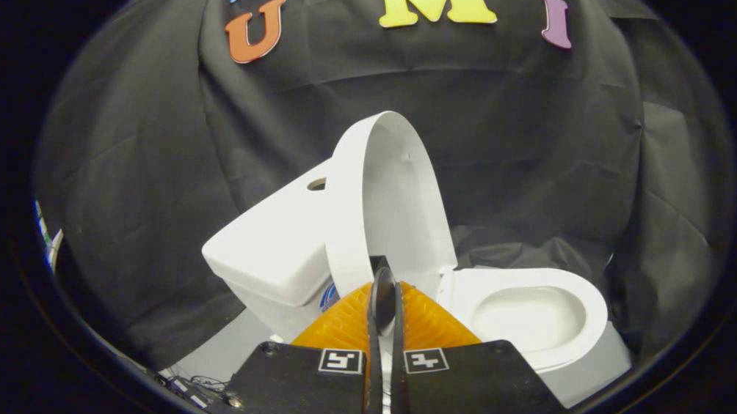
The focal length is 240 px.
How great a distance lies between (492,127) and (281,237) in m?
0.802

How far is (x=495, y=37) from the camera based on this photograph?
1.571 feet

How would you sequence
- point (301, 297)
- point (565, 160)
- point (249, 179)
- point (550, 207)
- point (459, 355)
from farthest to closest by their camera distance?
1. point (249, 179)
2. point (550, 207)
3. point (565, 160)
4. point (301, 297)
5. point (459, 355)

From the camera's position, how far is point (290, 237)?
0.620 feet

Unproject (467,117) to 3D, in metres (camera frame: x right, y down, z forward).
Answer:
(0.340, -0.353, 0.710)

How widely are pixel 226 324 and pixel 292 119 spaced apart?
1.079 meters

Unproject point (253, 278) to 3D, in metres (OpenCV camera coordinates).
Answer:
(-0.084, 0.060, 0.149)

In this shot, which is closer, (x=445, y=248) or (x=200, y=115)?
(x=445, y=248)

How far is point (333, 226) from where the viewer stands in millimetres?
147

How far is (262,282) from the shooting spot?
14.7cm

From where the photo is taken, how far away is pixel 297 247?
6.85 inches

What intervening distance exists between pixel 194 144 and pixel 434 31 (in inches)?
43.05

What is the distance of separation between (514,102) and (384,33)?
0.524m

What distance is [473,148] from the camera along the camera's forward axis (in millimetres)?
778

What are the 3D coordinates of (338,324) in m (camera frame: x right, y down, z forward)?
(-0.015, 0.062, 0.096)

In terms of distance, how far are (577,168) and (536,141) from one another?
24.0 centimetres

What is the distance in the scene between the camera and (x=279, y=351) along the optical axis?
67 mm

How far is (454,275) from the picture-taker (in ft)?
1.645

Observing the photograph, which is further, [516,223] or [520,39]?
[516,223]

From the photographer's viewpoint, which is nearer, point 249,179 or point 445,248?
point 445,248

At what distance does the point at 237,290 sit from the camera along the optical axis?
0.183 metres

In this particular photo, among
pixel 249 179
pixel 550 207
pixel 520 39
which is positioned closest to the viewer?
pixel 520 39

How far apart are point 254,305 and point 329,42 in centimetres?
89.2
